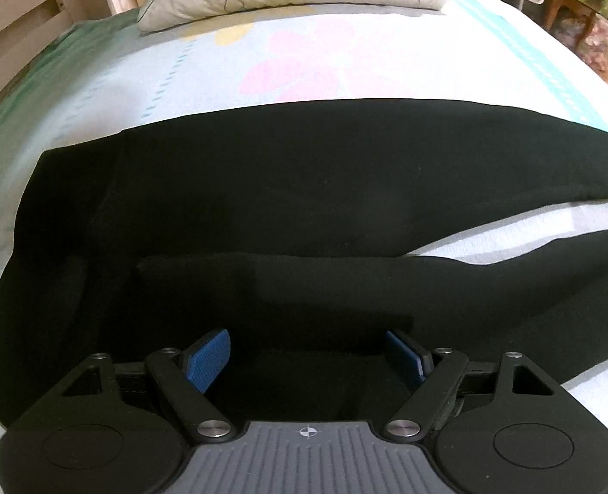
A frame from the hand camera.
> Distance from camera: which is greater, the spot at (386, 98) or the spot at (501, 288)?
The spot at (386, 98)
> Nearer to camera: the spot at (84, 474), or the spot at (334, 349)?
The spot at (84, 474)
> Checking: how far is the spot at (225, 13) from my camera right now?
0.476 meters
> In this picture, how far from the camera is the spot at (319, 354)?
0.153 meters
